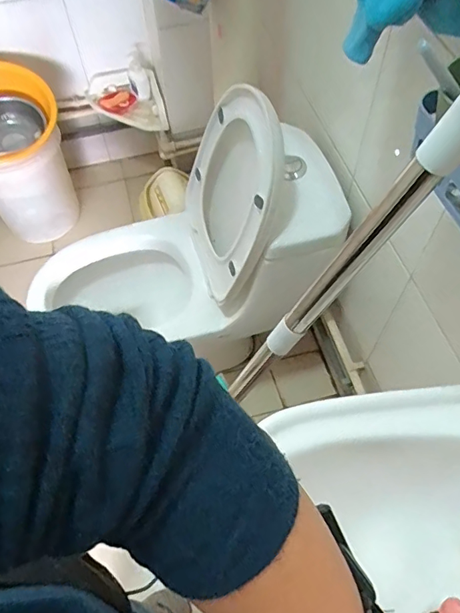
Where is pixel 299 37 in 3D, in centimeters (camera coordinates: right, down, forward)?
(16.1, -62.5, 113.1)

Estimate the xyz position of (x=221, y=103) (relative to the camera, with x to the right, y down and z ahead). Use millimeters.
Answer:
(-16, -403, 957)

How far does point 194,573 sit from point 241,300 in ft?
2.787

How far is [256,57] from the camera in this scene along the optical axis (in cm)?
114.9

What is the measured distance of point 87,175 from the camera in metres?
1.928

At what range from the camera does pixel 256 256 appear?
904 mm

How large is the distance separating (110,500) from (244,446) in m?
0.058

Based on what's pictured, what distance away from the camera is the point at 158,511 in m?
0.160

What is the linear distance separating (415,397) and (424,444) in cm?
5.1

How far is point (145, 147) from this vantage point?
76.29 inches

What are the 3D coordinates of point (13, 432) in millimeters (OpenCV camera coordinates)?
(-61, 35, 131)

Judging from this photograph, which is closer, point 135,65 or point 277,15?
point 277,15

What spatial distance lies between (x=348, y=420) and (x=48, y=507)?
43.6 cm

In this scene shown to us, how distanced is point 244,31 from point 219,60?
0.298ft

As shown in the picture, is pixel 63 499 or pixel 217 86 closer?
pixel 63 499

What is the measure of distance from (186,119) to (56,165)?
0.445 meters

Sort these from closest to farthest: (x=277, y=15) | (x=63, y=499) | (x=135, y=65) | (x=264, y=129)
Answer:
1. (x=63, y=499)
2. (x=264, y=129)
3. (x=277, y=15)
4. (x=135, y=65)

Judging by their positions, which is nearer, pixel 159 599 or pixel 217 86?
pixel 159 599

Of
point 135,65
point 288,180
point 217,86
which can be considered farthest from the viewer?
point 135,65

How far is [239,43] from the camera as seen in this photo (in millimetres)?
1094

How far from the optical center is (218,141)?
1.005 m

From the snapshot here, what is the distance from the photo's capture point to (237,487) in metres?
0.177

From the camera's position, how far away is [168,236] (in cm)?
126.7
